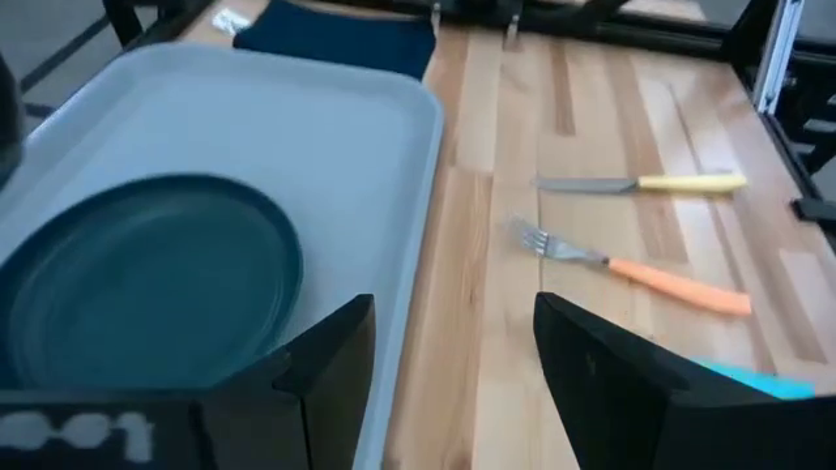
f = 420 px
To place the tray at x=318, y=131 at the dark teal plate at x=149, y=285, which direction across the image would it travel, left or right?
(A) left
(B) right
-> (A) left
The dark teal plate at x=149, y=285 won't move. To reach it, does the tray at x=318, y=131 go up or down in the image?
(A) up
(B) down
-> (B) down
